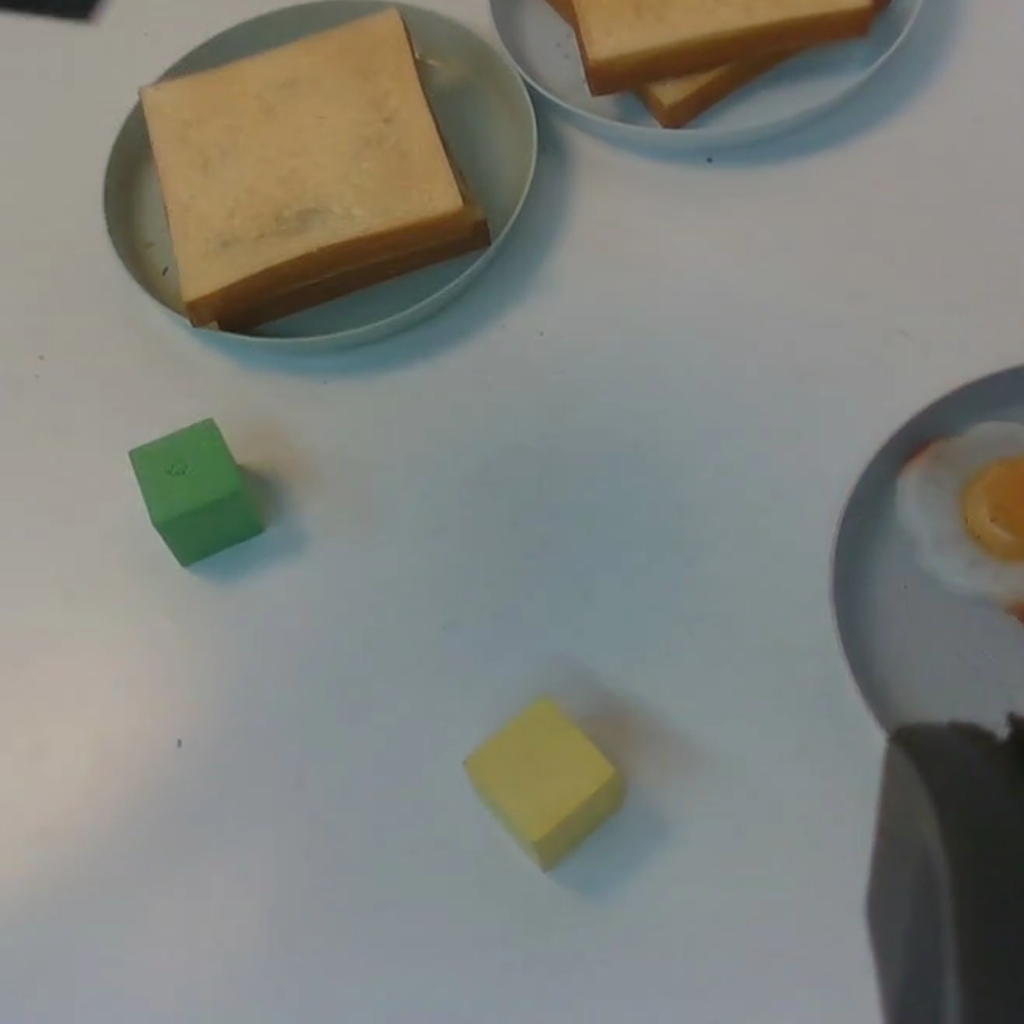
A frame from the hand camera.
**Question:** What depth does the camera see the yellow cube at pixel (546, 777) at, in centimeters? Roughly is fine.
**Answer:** Looks like 43 cm.

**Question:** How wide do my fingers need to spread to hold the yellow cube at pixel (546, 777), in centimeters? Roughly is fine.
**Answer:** The yellow cube at pixel (546, 777): about 4 cm.

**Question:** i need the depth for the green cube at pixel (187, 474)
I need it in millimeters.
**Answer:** 511 mm, roughly.

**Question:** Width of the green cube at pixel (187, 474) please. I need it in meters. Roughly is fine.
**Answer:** About 0.04 m, judging by the image.

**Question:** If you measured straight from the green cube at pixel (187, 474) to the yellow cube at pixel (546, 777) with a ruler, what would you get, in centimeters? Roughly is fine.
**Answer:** That's roughly 17 cm.

